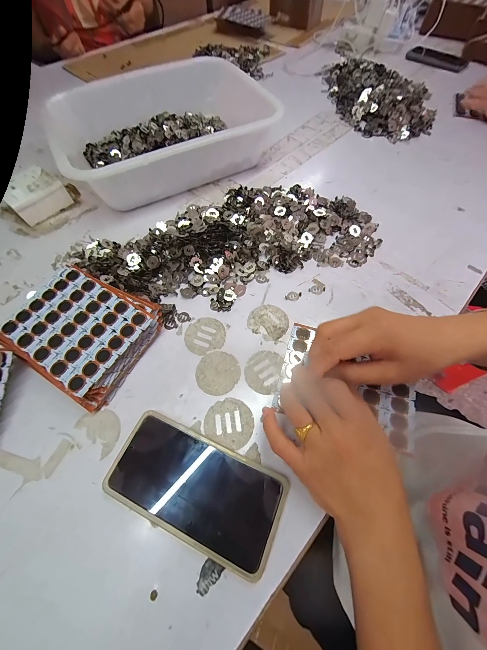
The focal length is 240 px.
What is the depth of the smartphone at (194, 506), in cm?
24.1
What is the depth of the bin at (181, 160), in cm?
47.0
